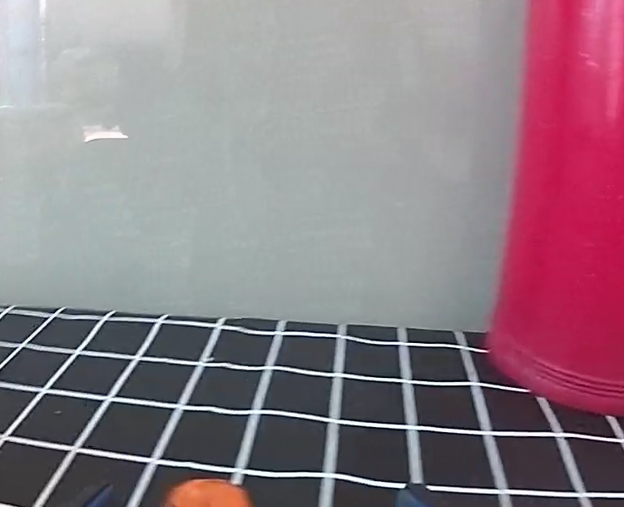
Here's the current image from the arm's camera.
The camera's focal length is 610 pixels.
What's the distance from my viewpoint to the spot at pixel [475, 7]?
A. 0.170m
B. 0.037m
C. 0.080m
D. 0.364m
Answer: D. 0.364m
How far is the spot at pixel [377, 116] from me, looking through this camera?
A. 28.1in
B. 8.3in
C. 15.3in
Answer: C. 15.3in
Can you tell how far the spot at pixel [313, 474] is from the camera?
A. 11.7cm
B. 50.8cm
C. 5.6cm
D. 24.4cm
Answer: D. 24.4cm
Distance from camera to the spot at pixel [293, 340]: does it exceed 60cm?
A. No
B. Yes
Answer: A. No
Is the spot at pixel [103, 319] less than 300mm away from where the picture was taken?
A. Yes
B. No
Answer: B. No
